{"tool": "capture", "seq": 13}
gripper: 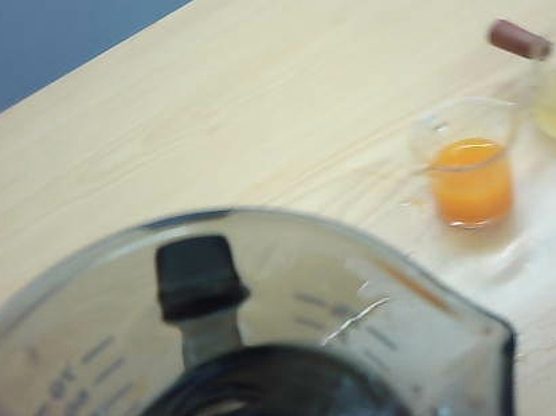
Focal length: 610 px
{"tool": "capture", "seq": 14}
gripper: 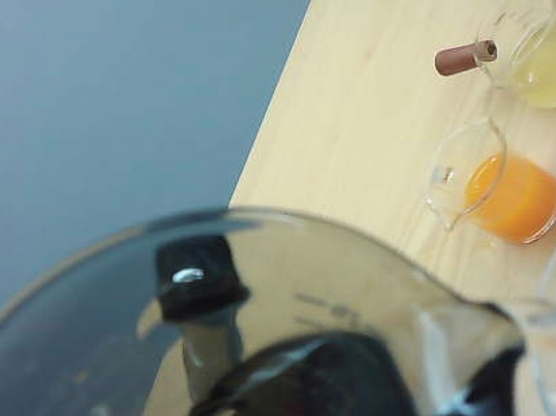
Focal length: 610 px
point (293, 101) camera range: 72.3 cm
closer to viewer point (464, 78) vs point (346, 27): point (464, 78)
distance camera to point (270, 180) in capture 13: 46.9 cm
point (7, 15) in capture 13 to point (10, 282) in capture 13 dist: 29.3 cm
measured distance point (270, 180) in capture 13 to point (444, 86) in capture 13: 15.3 cm
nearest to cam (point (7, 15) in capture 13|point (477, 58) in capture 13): point (477, 58) in capture 13
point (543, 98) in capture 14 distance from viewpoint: 38.4 cm
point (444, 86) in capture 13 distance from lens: 46.8 cm
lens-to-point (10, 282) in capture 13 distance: 50.1 cm
